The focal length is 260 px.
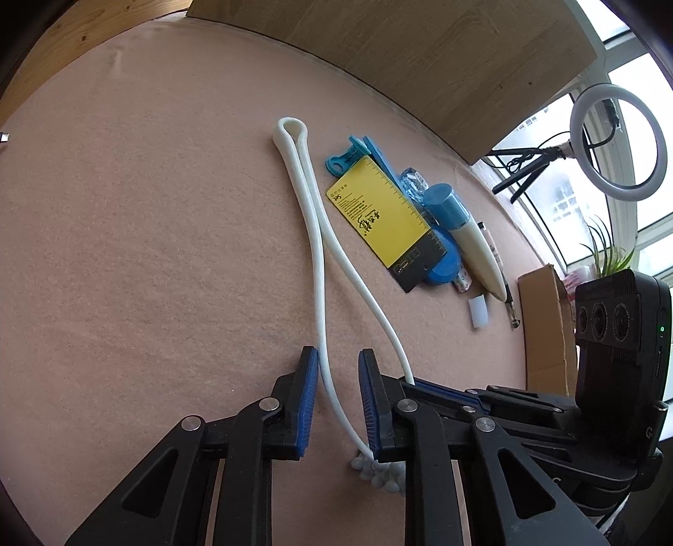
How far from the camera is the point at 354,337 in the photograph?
147 mm

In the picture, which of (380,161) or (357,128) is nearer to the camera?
(380,161)

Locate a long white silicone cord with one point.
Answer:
[313,234]

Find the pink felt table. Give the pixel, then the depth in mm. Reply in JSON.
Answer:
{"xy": [147, 252], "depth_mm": 98}

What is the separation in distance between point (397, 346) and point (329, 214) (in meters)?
0.093

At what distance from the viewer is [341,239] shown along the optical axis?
164 mm

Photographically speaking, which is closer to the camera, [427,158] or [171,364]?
[171,364]

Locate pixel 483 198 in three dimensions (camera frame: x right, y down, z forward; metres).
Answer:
(0.241, -0.146, 0.362)

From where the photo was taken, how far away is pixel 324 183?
0.172 meters

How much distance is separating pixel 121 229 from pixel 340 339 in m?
0.133

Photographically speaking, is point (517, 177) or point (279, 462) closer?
point (279, 462)

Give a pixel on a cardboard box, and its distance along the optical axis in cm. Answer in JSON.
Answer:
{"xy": [542, 328], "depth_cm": 27.4}

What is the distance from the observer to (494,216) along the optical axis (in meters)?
0.360

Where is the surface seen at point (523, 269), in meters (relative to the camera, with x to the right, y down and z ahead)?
(0.331, -0.030, 0.378)

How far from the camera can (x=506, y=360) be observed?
0.247 m

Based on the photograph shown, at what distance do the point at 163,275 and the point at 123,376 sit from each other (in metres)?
0.051

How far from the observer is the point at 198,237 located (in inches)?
4.53

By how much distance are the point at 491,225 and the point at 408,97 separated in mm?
235

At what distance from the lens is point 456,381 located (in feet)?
0.612

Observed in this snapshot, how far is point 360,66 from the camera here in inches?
10.53
